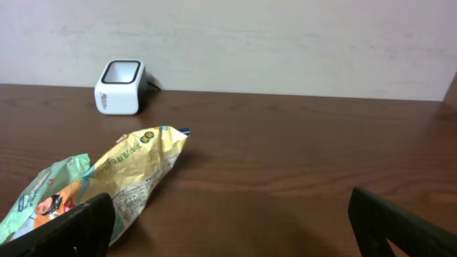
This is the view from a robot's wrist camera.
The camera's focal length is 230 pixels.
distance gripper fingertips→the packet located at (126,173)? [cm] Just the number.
20.0

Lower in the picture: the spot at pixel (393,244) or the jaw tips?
the spot at pixel (393,244)

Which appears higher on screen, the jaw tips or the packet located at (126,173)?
the packet located at (126,173)

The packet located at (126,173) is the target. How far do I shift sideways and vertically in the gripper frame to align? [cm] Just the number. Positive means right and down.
[-11.4, 8.4]

